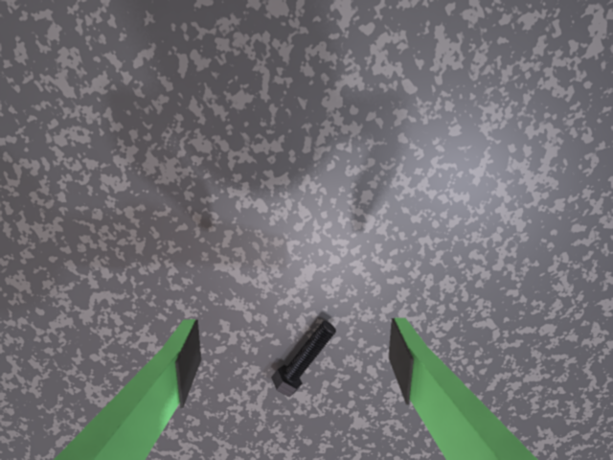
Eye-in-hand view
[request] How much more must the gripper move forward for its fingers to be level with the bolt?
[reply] 2.5 inches
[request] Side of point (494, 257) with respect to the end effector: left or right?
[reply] right
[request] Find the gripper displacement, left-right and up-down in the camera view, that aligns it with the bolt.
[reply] right: 0.1 inches; down: 2.2 inches
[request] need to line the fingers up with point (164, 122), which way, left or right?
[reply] left
